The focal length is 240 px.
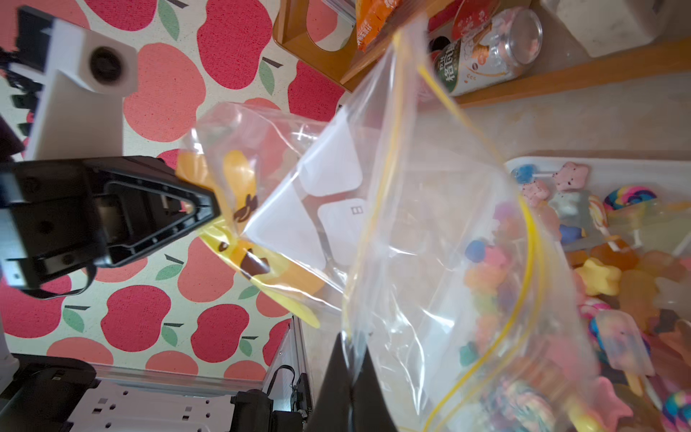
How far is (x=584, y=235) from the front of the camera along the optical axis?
18.3 cm

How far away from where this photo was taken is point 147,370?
667 millimetres

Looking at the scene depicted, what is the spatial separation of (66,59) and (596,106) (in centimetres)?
38.6

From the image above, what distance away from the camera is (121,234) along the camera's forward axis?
142 mm

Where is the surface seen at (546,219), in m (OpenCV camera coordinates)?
(0.178, 0.009, 0.216)

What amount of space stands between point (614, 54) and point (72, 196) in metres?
0.386

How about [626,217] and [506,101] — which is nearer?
[626,217]

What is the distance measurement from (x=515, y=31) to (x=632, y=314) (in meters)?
0.245

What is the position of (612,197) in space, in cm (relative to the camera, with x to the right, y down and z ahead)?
(20.1, -0.8, 18.3)

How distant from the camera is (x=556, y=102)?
0.248m

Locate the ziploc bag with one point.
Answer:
(430, 243)

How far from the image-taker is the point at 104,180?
13.0 centimetres

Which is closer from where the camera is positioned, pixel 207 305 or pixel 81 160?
pixel 81 160

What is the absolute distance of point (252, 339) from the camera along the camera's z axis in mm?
728

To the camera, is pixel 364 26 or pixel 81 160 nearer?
pixel 81 160

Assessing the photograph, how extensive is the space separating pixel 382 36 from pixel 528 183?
0.252m

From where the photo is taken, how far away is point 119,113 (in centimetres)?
16.6

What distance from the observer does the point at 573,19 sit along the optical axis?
188mm
